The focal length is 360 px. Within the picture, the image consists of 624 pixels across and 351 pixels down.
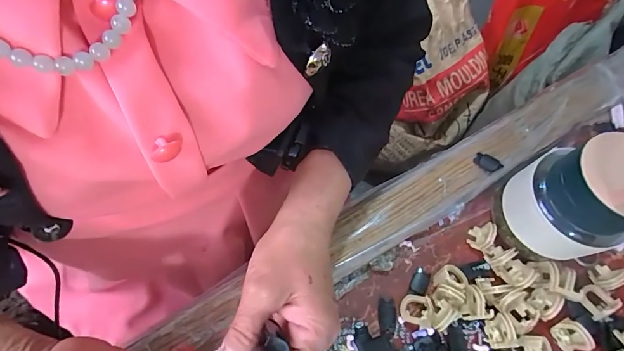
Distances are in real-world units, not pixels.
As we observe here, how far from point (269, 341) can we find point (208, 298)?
97mm

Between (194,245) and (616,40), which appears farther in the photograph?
(616,40)

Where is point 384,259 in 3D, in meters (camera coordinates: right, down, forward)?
(0.061, 0.070, 0.305)

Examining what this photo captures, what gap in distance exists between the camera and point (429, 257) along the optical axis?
0.311 metres

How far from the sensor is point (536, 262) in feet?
0.983

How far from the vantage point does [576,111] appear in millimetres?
352

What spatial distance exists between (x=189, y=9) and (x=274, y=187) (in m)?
0.193

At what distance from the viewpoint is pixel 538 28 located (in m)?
0.797

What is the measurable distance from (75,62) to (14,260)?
134 millimetres

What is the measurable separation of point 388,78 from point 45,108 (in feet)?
0.719

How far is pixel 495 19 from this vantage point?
0.833 m

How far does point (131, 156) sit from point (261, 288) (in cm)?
9.7

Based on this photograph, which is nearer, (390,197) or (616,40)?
(390,197)

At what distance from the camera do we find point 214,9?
0.146 metres

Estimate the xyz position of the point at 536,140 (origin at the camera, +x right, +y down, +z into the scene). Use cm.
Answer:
(20.9, -3.2, 34.0)

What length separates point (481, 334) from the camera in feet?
0.931

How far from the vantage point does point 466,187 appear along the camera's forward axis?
0.322 metres

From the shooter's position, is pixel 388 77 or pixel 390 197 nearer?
pixel 388 77

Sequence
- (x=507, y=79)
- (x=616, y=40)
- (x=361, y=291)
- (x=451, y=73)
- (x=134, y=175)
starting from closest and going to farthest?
(x=134, y=175), (x=361, y=291), (x=616, y=40), (x=451, y=73), (x=507, y=79)

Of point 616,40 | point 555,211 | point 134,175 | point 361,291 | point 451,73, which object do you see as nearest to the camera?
point 134,175

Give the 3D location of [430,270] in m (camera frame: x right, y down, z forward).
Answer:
(0.099, 0.080, 0.307)

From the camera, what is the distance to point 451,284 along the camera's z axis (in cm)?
28.3

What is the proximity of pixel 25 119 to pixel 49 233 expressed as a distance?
0.336 feet
